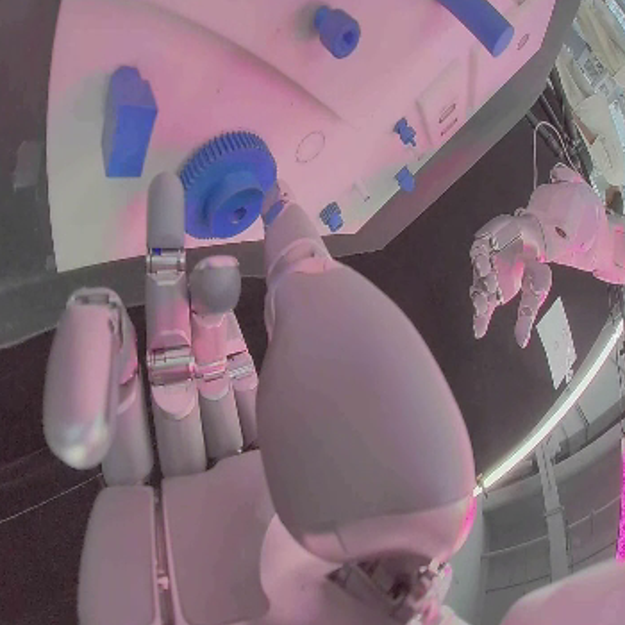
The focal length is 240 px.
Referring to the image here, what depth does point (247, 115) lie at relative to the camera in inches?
3.96

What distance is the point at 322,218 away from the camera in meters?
0.257

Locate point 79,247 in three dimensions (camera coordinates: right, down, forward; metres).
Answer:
(-0.123, -0.027, 0.088)

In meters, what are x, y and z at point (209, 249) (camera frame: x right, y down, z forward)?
(-0.080, -0.040, 0.176)

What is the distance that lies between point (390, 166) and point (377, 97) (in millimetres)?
146

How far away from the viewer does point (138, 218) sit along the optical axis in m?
0.106

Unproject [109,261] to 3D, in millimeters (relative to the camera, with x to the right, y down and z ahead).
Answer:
(-123, -25, 113)

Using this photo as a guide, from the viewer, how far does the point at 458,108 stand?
204 millimetres

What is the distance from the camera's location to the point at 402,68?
0.115 meters

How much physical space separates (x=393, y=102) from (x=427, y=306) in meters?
0.962

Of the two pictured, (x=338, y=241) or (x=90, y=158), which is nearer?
(x=90, y=158)

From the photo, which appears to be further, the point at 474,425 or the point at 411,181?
the point at 474,425

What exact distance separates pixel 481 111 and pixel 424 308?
2.670 feet

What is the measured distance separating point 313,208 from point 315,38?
6.31 inches

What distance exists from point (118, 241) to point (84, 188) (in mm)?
41

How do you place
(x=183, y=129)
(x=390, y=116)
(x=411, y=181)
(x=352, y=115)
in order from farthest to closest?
1. (x=411, y=181)
2. (x=390, y=116)
3. (x=352, y=115)
4. (x=183, y=129)

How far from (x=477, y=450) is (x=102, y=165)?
4.475 feet

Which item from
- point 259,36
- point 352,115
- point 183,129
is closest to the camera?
point 259,36

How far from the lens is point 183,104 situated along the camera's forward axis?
7.5cm

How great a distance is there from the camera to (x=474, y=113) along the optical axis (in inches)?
10.20

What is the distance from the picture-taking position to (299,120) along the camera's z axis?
125 mm

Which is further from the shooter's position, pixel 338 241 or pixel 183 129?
pixel 338 241

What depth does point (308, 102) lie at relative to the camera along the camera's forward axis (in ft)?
0.382
